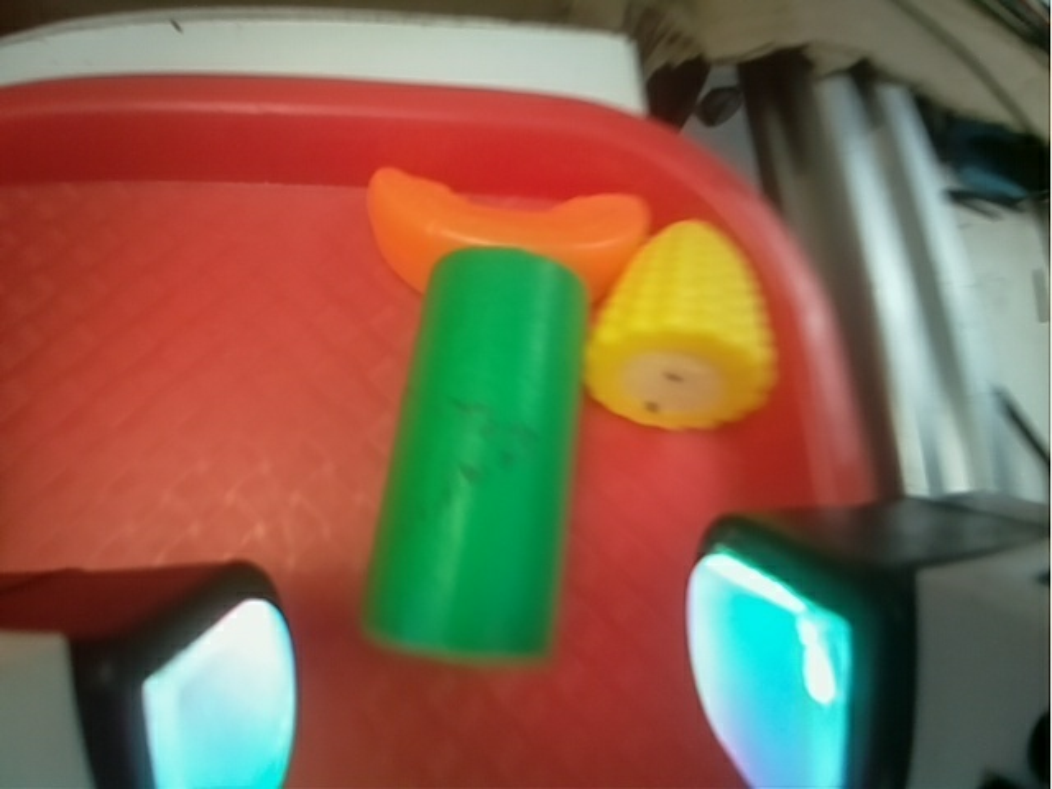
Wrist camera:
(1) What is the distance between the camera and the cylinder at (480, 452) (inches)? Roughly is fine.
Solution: I'd say 3 inches.
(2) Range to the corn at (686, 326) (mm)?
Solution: About 90 millimeters.
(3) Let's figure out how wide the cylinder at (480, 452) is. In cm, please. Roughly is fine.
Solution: I'd say 3 centimeters.
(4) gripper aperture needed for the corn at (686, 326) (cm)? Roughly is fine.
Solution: It's about 3 centimeters across.
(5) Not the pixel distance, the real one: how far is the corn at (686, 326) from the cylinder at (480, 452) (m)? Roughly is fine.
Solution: I get 0.04 meters.
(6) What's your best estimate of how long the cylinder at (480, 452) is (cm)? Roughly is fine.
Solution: Looks like 7 centimeters.
